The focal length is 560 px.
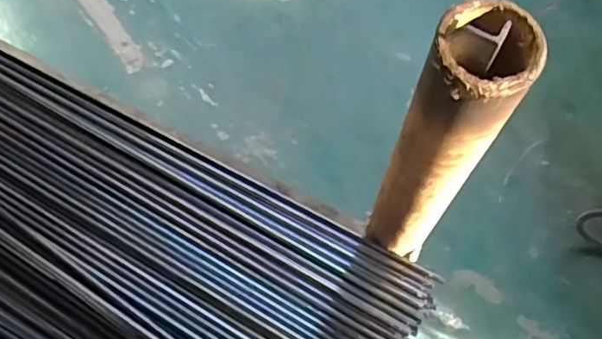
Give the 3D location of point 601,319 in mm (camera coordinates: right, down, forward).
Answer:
(780, 389, 1400)

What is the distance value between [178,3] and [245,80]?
0.40m

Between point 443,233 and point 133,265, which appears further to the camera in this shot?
point 443,233

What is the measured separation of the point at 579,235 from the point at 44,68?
4.422ft

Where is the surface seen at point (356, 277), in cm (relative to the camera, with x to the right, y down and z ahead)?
(8.2, 15.8, 81.2)

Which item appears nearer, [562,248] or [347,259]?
[347,259]

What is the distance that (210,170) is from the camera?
0.89 meters

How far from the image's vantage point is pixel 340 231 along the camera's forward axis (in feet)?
2.79

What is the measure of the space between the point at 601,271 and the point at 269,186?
104.1 cm

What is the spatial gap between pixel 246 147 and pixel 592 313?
1043 millimetres

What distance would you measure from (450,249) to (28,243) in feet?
3.28

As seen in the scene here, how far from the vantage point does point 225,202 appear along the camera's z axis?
2.854 ft

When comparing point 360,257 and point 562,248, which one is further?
point 562,248

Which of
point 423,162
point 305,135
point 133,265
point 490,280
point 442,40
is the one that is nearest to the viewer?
point 442,40

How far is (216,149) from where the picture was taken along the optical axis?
1652mm

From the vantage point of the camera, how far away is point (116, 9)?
1.88 m

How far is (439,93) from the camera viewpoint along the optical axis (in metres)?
0.45

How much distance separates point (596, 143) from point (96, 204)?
1472 millimetres

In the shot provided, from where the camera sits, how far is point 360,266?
817 mm

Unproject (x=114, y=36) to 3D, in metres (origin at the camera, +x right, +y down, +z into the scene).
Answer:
(-0.577, -0.410, 1.818)

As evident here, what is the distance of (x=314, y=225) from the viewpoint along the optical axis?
0.86 meters

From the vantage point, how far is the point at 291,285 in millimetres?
817

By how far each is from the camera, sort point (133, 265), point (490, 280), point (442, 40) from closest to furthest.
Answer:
point (442, 40) < point (133, 265) < point (490, 280)
